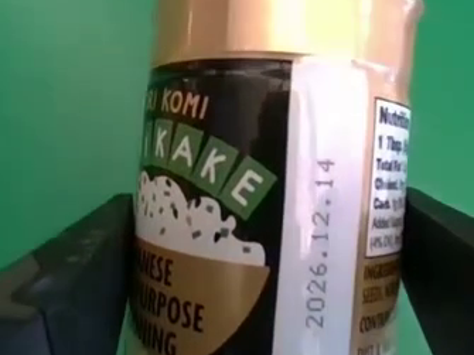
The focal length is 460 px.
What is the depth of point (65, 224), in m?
0.163
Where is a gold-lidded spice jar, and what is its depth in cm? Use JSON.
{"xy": [273, 188], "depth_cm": 8.6}
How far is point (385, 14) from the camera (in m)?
0.092
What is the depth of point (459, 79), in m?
0.178
